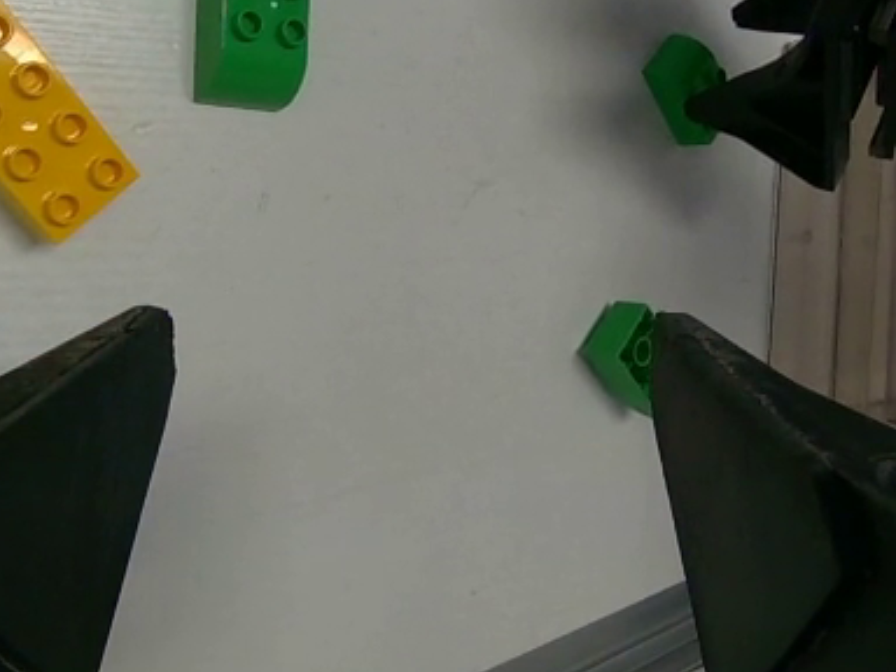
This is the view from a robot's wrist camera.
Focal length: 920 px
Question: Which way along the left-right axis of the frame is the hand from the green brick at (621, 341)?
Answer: left

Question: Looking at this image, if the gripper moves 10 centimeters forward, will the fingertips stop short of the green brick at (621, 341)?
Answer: yes

